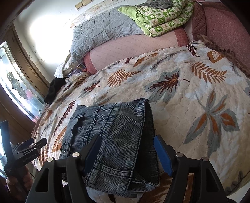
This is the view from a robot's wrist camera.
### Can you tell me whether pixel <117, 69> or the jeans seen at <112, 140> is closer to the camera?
The jeans seen at <112, 140>

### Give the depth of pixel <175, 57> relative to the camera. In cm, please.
35.2 cm

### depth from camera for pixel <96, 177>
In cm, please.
11.9 cm

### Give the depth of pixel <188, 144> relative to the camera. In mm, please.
142 mm

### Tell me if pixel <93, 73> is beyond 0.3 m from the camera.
Yes

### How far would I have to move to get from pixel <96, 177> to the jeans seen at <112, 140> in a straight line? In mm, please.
71 mm

